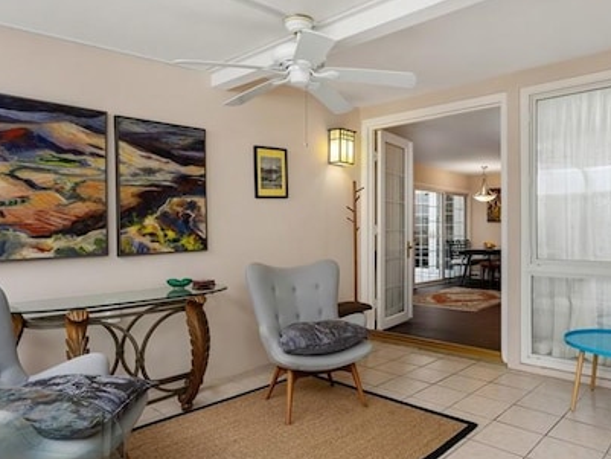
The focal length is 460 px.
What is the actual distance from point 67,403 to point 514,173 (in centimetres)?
337

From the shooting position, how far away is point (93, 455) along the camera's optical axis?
1875mm

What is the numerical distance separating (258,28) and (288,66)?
0.56 metres

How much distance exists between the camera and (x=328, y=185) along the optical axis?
15.5 feet

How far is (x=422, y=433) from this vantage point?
265 centimetres

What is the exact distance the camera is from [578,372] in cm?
282

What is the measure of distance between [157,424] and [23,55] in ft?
7.96

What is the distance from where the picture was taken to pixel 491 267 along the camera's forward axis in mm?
8403

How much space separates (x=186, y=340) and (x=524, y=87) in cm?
342

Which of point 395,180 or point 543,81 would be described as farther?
point 395,180

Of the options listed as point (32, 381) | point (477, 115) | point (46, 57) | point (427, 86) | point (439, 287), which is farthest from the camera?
point (439, 287)

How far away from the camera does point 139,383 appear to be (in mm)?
2333

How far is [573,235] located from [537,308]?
2.25ft

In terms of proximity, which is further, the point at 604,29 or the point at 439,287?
the point at 439,287

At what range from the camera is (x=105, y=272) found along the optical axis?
3405 millimetres

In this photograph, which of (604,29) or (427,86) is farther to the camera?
(427,86)

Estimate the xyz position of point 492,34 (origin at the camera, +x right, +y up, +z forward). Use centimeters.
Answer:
(127, 132, 290)

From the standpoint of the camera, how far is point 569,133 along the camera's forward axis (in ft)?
11.0

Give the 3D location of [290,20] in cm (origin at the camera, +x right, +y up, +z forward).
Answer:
(-7, 122, 271)

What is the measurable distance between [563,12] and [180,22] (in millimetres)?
2340

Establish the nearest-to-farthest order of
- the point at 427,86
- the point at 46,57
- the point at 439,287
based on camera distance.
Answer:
1. the point at 46,57
2. the point at 427,86
3. the point at 439,287

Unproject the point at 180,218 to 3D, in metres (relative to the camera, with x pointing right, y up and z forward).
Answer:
(-0.93, 0.08, 3.70)

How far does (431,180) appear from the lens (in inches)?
361
